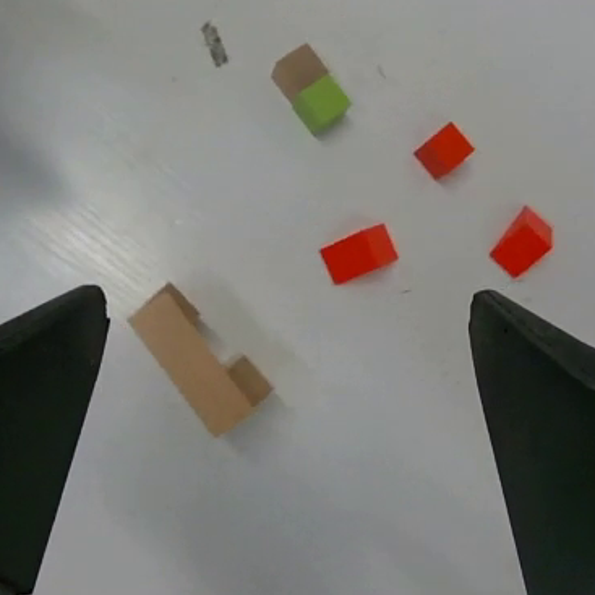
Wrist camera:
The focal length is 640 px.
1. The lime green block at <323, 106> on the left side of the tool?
no
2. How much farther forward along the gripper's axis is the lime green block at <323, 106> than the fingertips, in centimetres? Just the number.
23.1
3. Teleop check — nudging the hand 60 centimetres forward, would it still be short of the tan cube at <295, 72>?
no
